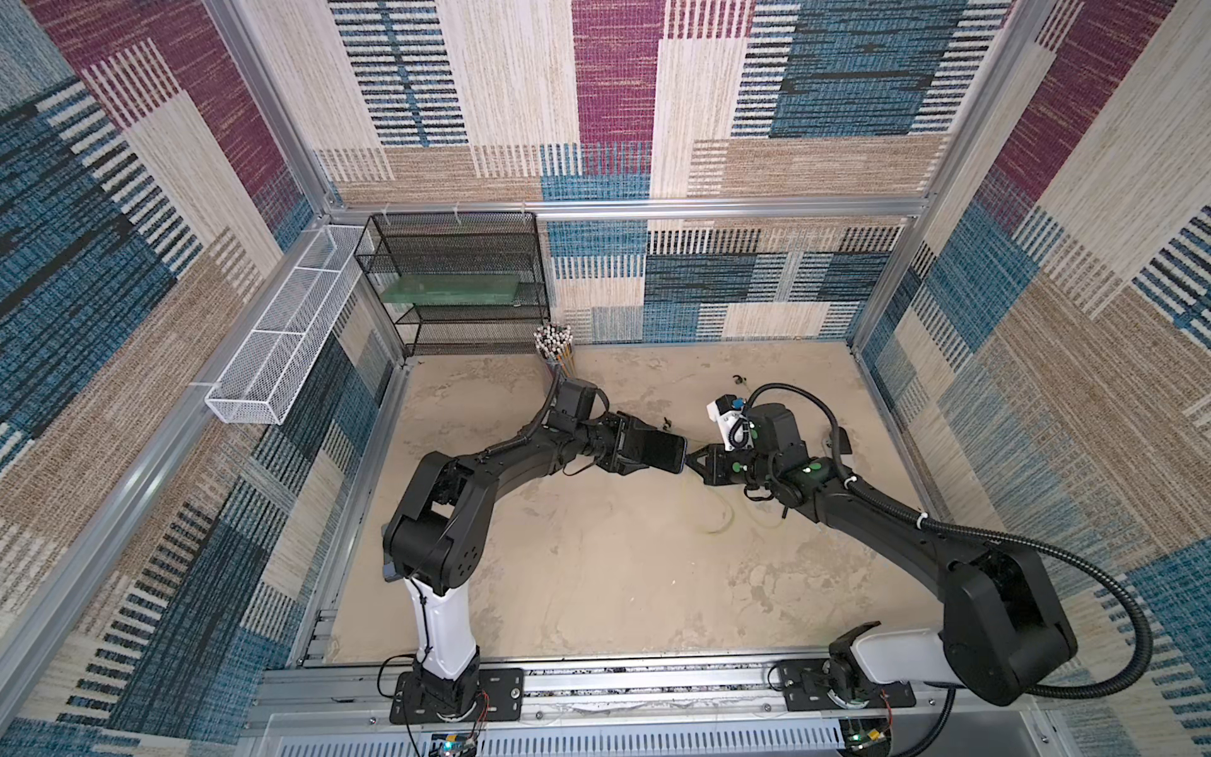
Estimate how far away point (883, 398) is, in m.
1.171
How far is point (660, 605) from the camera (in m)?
0.843
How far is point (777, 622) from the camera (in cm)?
82.0
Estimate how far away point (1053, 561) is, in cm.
72.7
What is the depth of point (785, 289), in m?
1.157
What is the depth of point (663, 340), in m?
1.270
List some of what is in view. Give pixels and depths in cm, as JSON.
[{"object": "green board on shelf", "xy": [401, 289], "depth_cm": 104.0}, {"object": "black wire shelf rack", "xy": [468, 282], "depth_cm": 108.5}]
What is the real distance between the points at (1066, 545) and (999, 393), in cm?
25.2
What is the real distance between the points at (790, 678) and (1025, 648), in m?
0.400
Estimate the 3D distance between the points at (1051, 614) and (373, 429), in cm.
120.2
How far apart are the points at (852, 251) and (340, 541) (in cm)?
126.3
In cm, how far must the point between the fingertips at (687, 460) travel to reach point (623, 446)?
12.1
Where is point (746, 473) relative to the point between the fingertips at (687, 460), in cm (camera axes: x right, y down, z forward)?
7.1, 0.2, -12.5
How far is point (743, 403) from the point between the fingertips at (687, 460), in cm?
15.4
